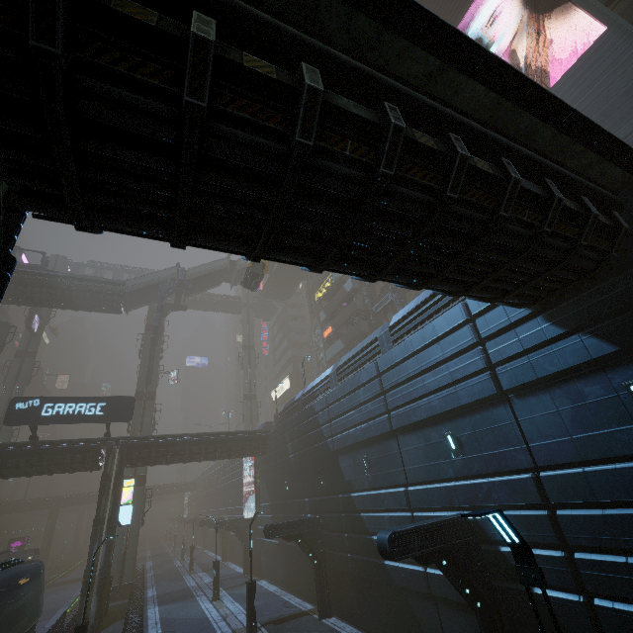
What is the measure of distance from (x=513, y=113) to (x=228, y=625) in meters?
27.5

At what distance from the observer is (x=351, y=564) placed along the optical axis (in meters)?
16.8

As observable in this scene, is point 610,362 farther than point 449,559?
No

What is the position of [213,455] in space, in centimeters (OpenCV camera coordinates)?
(-936, 1258, 2866)

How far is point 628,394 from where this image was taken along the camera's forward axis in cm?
771

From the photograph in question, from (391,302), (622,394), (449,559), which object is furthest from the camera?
(391,302)

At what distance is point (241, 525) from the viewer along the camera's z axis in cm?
3322

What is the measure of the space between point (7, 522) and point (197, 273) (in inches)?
3331

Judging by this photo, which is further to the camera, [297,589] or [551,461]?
[297,589]

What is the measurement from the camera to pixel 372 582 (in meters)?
15.5

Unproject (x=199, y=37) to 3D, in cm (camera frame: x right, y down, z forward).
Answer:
(-126, -299, 339)

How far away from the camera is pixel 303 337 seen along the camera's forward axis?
62719mm

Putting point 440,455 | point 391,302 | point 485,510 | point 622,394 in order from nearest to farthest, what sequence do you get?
point 485,510
point 622,394
point 440,455
point 391,302

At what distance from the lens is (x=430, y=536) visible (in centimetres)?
995

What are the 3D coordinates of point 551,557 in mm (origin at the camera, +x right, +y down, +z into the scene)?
(6407, 6569, 8633)

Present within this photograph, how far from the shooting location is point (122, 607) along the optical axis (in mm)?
26234

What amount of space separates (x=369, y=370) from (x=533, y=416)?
8357mm

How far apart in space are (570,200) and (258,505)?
114 feet

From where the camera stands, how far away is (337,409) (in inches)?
774

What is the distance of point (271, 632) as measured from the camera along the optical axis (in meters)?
17.1

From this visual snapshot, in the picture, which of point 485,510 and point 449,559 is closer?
point 485,510

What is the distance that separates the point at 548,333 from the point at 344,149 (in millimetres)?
8511

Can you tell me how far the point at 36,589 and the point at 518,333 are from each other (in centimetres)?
2729
